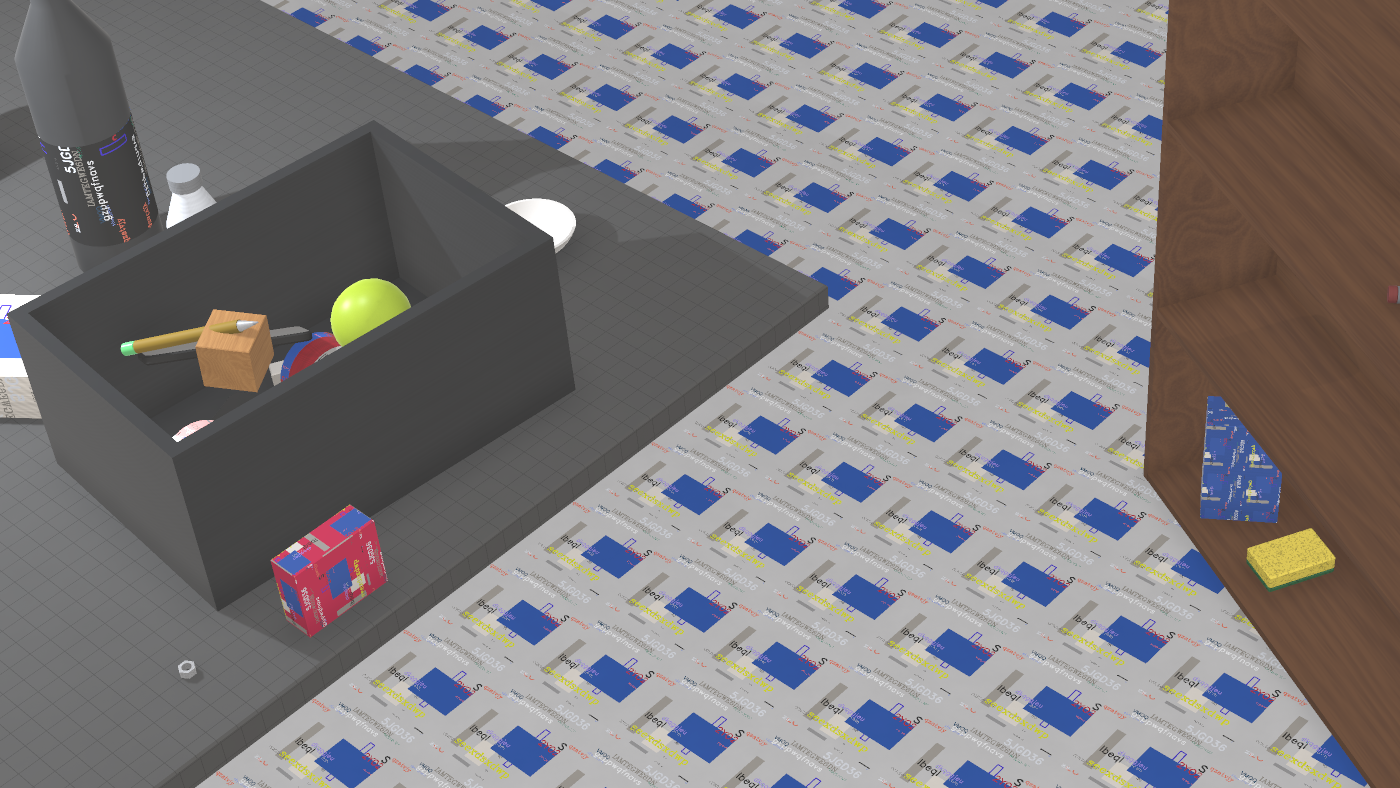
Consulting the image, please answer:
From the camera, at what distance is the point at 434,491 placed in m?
2.08

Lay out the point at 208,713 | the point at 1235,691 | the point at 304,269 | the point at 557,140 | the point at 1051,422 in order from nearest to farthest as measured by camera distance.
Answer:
the point at 208,713 < the point at 304,269 < the point at 1235,691 < the point at 1051,422 < the point at 557,140

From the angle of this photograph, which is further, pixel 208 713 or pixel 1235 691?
pixel 1235 691

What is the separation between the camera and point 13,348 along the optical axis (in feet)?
7.21

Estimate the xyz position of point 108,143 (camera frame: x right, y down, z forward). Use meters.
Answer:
(-0.547, -0.232, 2.259)

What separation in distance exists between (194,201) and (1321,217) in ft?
4.07

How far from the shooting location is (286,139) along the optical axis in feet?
8.23

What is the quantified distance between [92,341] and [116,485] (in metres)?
0.14

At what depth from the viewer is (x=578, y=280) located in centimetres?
229.1

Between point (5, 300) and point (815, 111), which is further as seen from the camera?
point (815, 111)

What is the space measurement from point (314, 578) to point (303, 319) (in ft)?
1.27

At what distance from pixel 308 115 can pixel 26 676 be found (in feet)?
2.59

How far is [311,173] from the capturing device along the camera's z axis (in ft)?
7.15

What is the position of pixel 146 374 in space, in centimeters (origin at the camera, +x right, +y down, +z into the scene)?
(-48.8, -1.7, 215.6)

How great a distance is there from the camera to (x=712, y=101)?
3.97 m

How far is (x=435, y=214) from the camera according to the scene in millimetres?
2184

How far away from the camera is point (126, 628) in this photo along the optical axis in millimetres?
1988
